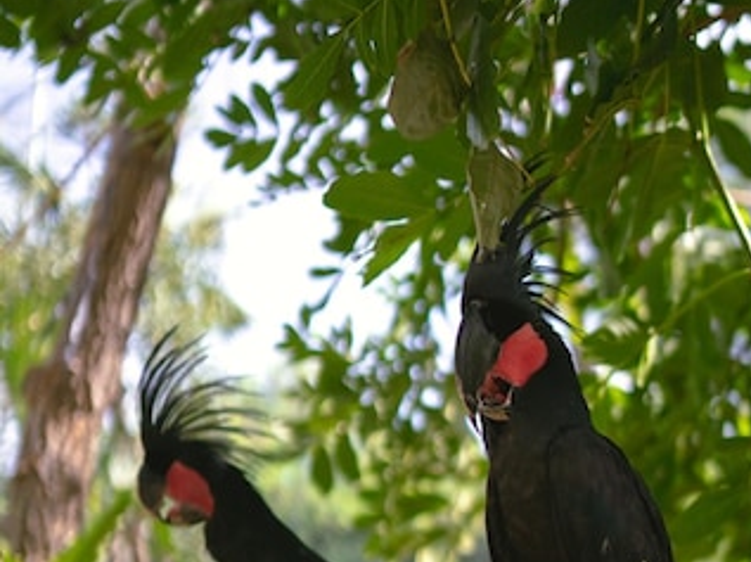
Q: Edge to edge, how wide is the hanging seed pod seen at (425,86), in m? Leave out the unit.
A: 0.05
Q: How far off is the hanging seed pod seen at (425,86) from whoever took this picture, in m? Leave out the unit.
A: 1.77
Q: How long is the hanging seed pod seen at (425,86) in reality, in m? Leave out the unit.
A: 0.08
